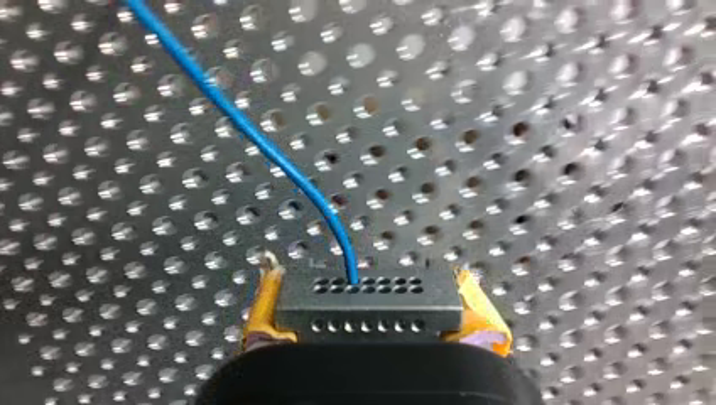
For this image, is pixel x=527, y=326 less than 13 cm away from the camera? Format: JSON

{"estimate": false}

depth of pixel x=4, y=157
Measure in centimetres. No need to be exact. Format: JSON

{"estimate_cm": 23}

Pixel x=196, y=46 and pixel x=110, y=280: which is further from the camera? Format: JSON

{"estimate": "pixel x=110, y=280"}

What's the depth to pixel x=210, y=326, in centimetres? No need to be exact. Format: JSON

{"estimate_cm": 25}

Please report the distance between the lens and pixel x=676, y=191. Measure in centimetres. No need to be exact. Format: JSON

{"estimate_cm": 21}

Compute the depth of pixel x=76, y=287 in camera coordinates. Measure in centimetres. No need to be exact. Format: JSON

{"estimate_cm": 25}

